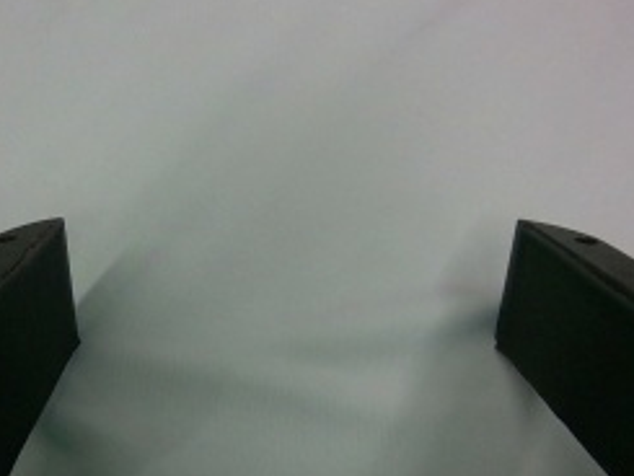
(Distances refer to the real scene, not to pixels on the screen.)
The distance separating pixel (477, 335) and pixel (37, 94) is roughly 4 in.
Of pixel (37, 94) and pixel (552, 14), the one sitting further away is pixel (552, 14).
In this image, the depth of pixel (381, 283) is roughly 5 in.
